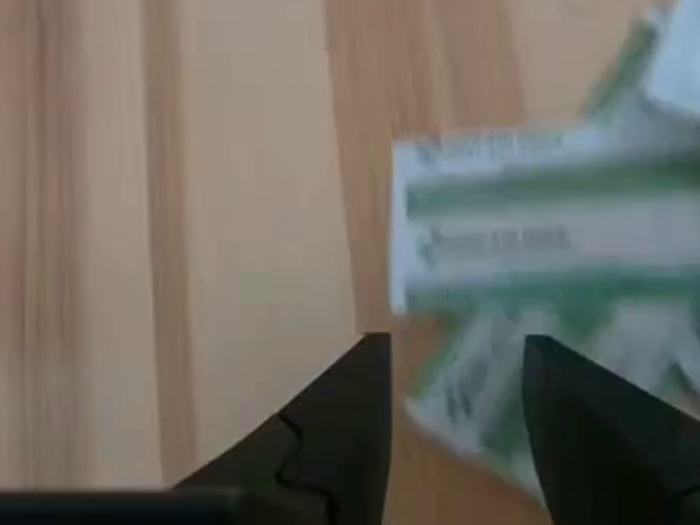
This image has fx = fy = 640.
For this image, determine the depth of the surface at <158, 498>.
Roughly 3.6 centimetres from the viewpoint.
